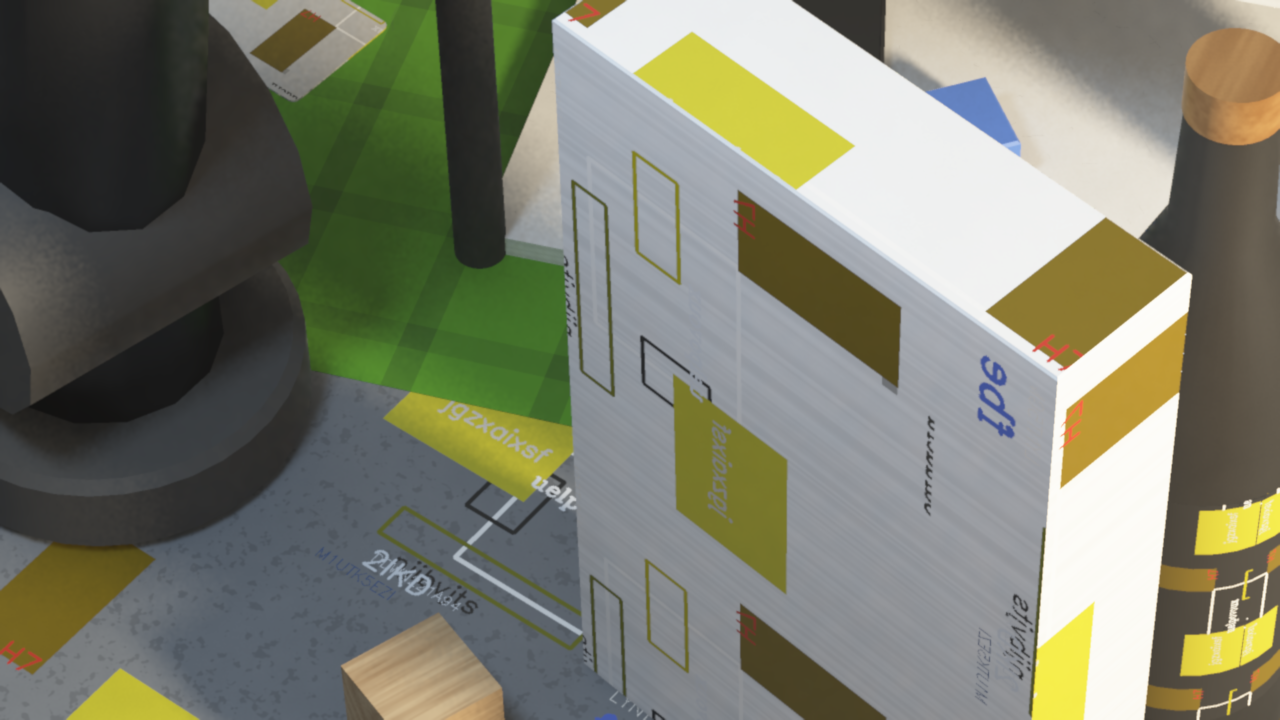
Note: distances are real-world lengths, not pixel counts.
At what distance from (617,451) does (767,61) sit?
18.2 cm

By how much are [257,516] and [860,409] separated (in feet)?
1.133

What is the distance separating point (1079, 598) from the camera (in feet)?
4.164

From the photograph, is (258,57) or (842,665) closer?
(842,665)

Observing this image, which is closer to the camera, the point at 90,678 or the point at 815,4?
the point at 90,678

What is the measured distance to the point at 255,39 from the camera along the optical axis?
170.1 centimetres

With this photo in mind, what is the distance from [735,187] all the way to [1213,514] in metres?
0.204

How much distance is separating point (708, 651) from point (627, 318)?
0.139m

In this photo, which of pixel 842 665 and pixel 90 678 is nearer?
pixel 842 665

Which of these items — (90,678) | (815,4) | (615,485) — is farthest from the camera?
(815,4)

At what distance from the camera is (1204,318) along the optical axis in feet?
4.288

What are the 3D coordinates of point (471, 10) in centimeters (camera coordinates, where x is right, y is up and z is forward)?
(-5.8, 12.0, 152.4)

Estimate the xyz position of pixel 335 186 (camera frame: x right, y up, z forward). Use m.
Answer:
(-0.113, 0.064, 1.651)

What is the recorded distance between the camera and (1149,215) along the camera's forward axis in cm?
162.1

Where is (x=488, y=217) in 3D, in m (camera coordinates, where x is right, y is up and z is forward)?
(-0.055, 0.051, 1.603)

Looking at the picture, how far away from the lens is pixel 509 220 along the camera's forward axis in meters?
1.626

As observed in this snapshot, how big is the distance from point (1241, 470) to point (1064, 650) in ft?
0.313

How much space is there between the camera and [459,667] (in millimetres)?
1455

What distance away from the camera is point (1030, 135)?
1648 millimetres

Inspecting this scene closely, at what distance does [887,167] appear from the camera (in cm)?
123.1

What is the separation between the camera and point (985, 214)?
3.999 ft

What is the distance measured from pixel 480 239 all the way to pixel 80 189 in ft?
0.716

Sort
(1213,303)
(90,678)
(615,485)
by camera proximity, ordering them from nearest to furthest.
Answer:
(1213,303) → (615,485) → (90,678)
